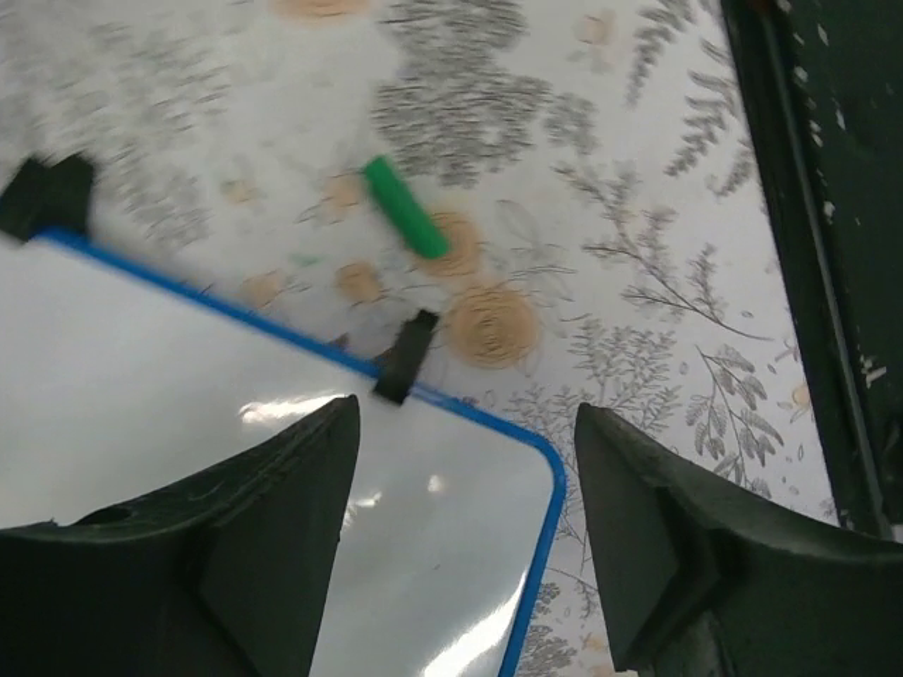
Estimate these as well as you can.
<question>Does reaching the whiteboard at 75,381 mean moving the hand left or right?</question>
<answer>left</answer>
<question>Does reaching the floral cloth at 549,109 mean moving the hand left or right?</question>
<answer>right</answer>
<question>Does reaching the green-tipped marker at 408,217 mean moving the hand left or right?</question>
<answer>left</answer>
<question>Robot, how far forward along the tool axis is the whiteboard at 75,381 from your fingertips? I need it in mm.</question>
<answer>about 57mm</answer>
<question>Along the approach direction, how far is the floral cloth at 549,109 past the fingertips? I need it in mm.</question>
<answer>about 114mm</answer>
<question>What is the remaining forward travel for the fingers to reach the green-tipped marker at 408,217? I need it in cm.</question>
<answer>about 10cm</answer>
